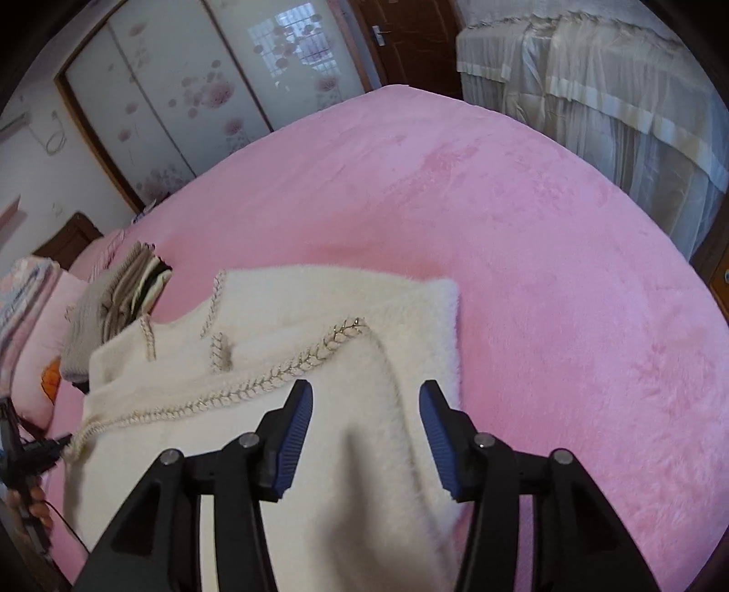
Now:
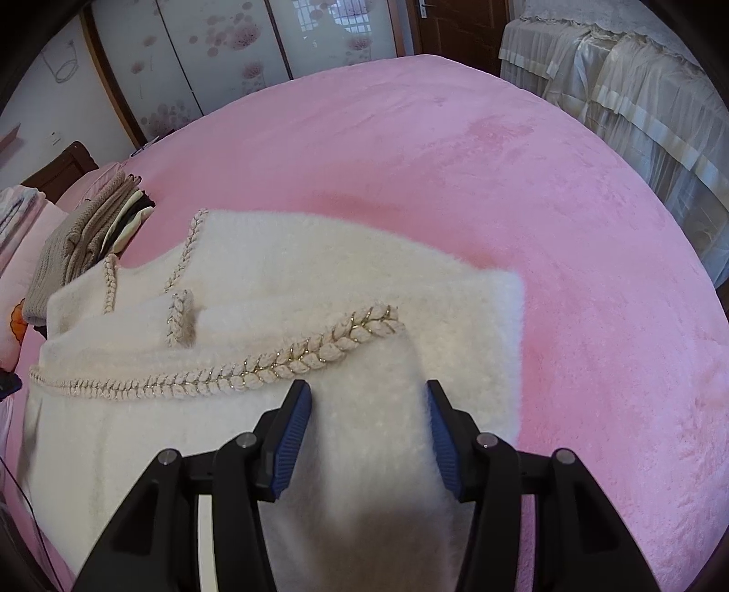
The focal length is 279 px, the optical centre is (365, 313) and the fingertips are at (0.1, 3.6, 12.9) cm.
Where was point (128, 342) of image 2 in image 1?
[177, 378]
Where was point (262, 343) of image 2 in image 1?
[281, 356]
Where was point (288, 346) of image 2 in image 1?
[297, 355]
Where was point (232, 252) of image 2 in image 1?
[251, 301]
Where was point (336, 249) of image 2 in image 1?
[329, 287]
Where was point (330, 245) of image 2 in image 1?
[324, 285]
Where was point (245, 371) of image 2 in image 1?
[271, 377]
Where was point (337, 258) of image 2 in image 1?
[329, 293]
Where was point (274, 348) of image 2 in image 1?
[288, 358]
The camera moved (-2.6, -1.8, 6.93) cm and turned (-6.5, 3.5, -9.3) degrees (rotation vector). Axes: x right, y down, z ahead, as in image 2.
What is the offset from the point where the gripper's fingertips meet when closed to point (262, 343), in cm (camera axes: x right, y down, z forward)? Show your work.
Match in image 1: (281, 356)
Lens distortion: small
Without the rotation = (281, 356) rotated by (6.5, -3.5, 9.3) degrees = (259, 309)
Disparity in y = 309 − 343 = -34 px
Pixels from centre = 309 − 313 = -4 px
Depth = (focal length × move down − pixels from centre × move ahead) / disparity = (279 × (-1.8) − (-4) × 6.93) / (-34) = (-502.2 − (-27.72)) / (-34) = -474.48 / (-34) = 14.0 cm
Right of the camera ≈ -5.4 cm
Down from the camera ≈ 1.6 cm
From the fingertips = (right, down, depth) − fingertips = (-5.4, 1.6, 14.0) − (0.1, 3.6, 12.9) = (-5.5, -2.0, 1.1) cm
Is that point where the fingertips would close? no
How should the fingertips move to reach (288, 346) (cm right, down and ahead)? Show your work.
Match in image 1: (297, 355)
Lens distortion: small
Without the rotation = (297, 355) rotated by (6.5, -3.5, 9.3) degrees = (276, 311)
Disparity in y = 311 − 346 = -35 px
Pixels from centre = 311 − 313 = -2 px
Depth = (focal length × move down − pixels from centre × move ahead) / disparity = (279 × (-1.8) − (-2) × 6.93) / (-35) = (-502.2 − (-13.86)) / (-35) = -488.34 / (-35) = 14.0 cm
Right of the camera ≈ -4.0 cm
Down from the camera ≈ 1.7 cm
From the fingertips = (right, down, depth) − fingertips = (-4.0, 1.7, 14.0) − (0.1, 3.6, 12.9) = (-4.1, -1.9, 1.1) cm
Is that point where the fingertips would close? maybe
